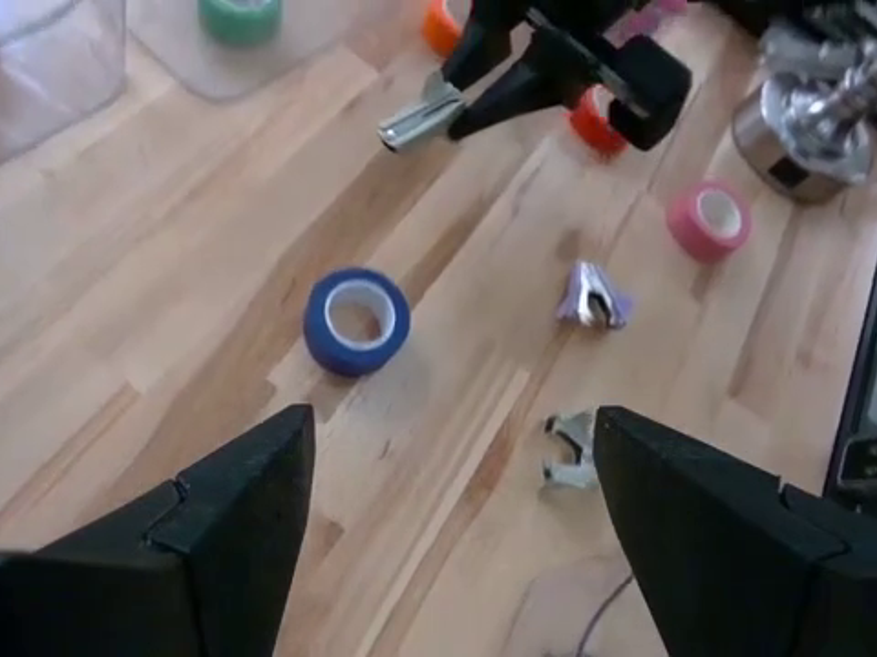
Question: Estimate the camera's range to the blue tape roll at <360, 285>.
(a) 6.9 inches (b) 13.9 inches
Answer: (b) 13.9 inches

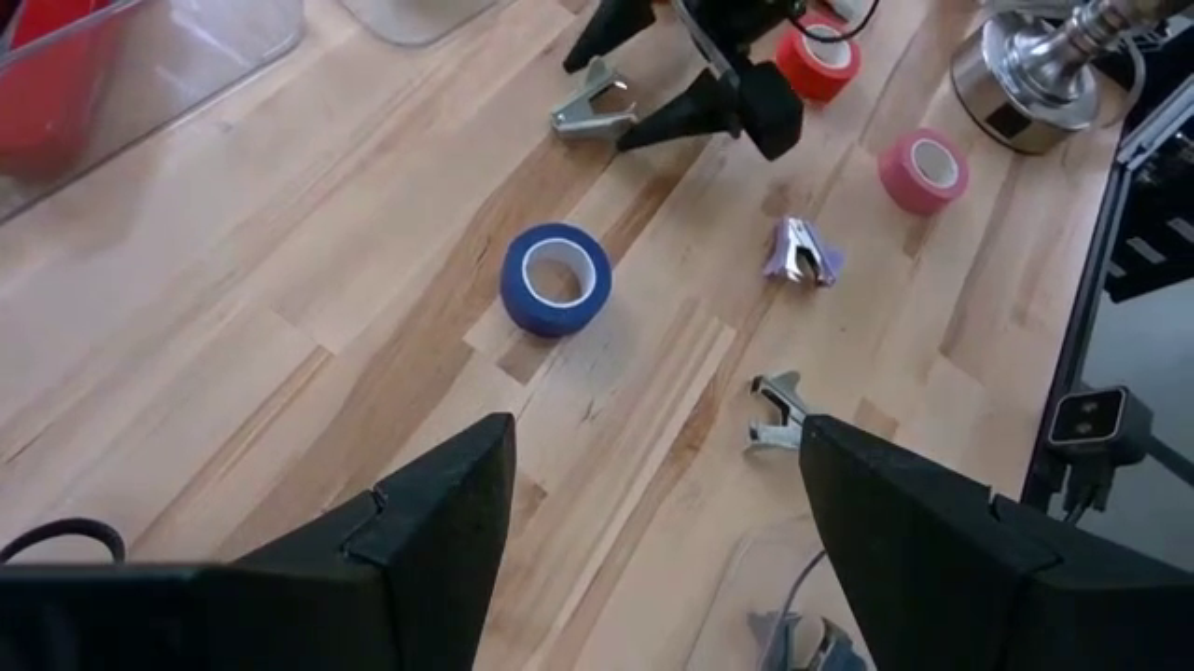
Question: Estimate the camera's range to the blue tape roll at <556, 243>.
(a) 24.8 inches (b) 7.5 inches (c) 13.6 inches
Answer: (c) 13.6 inches

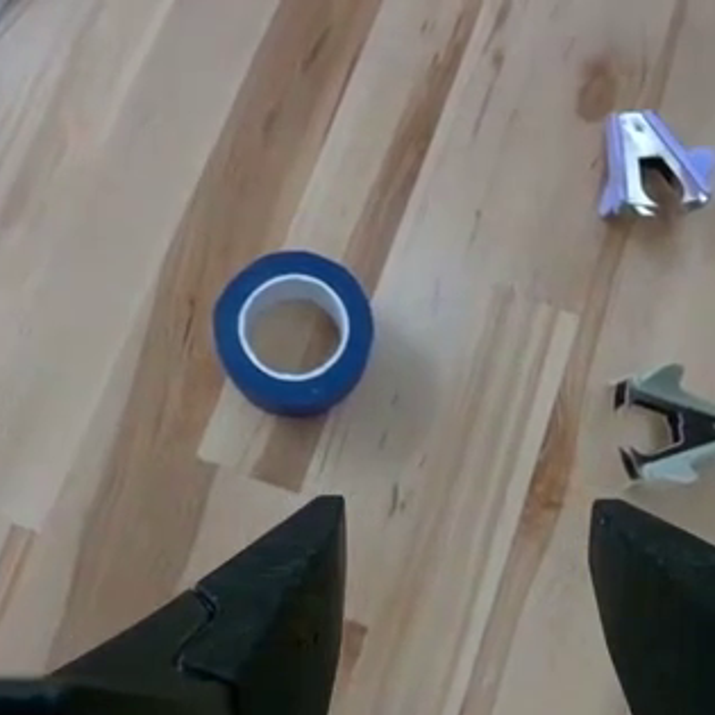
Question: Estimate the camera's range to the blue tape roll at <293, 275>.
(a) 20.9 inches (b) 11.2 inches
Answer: (b) 11.2 inches

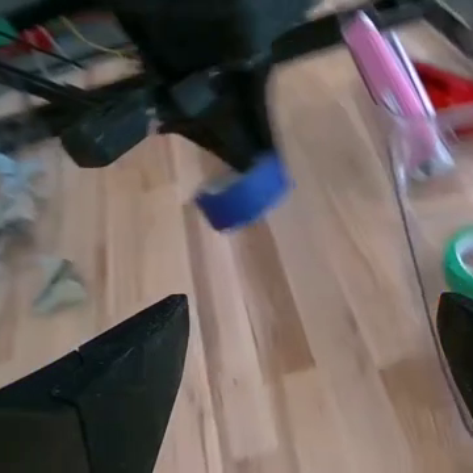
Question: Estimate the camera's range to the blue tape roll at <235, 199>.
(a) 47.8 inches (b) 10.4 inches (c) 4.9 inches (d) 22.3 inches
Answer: (b) 10.4 inches

